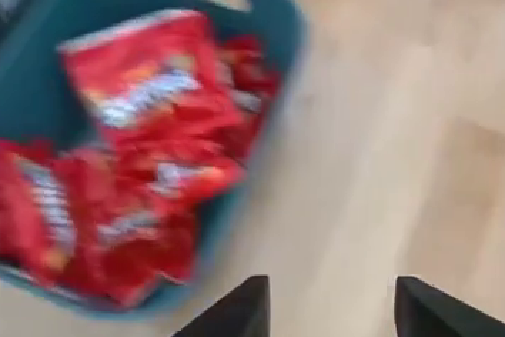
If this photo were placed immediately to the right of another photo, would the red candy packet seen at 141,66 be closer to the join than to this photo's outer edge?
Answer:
Yes
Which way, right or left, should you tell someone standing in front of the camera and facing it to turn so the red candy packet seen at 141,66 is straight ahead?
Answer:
Right
